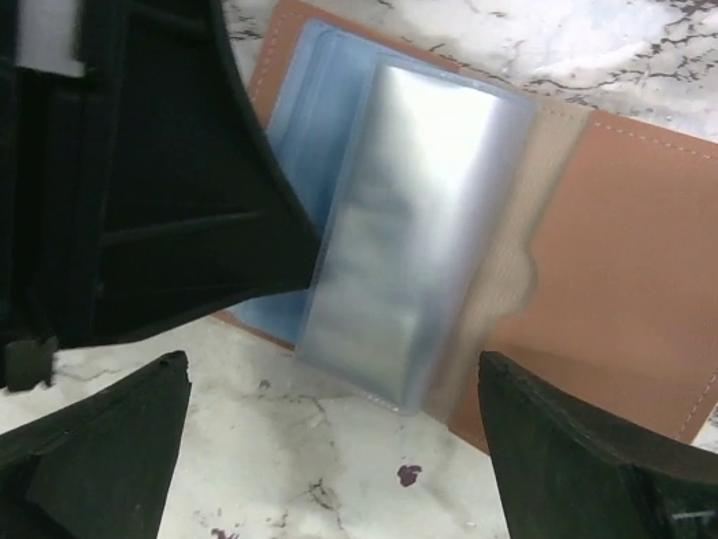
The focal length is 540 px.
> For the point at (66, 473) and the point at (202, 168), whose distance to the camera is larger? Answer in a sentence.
In this photo, of the point at (66, 473) and the point at (202, 168), the more distant one is the point at (202, 168).
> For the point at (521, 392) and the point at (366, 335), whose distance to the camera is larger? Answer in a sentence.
In this photo, of the point at (521, 392) and the point at (366, 335), the more distant one is the point at (366, 335).
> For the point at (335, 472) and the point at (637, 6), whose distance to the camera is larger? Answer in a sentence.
In this photo, of the point at (335, 472) and the point at (637, 6), the more distant one is the point at (335, 472).
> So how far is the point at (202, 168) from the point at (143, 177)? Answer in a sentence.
The straight-line distance between the point at (202, 168) and the point at (143, 177) is 1.3cm.
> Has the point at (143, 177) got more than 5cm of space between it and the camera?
Yes
